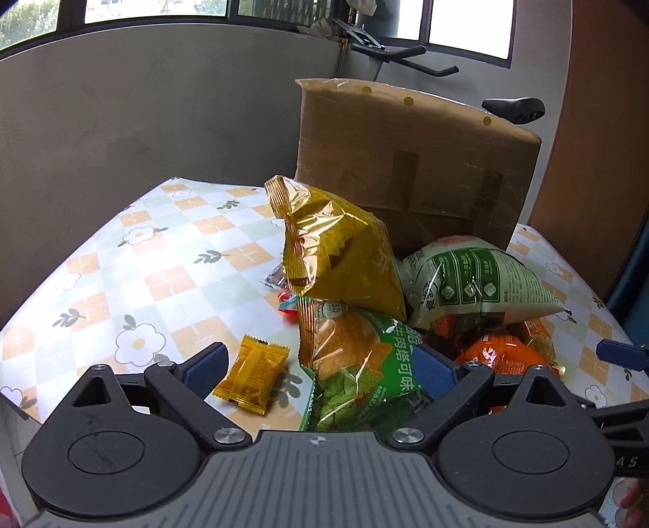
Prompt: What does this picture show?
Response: It shows a black gripper in front of a pile of colourful snack packets and a cardboard box on a table with a patterned cover.

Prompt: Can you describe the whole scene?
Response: A table with a pale checked and floral cover stands in a room with grey walls and windows. On it, several shiny packets in gold, green, white and orange are piled in front of a brown cardboard box, with a small yellow packet lying to the left. A black gripper with blue pads fills the bottom of the view, and part of what looks like an exercise bike shows behind the box.

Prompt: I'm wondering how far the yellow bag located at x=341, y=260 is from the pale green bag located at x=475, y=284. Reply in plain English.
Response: Around 13.3 centimeters, point to point.

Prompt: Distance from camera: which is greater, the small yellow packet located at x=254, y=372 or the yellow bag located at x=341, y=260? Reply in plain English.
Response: I think the small yellow packet.

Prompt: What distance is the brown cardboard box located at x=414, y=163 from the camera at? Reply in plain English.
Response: The brown cardboard box located at x=414, y=163 sits about 30.9 centimeters away.

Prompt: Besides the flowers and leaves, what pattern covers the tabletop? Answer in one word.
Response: Checked

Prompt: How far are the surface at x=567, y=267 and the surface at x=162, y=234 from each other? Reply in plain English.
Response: That's roughly 75.3 centimeters.

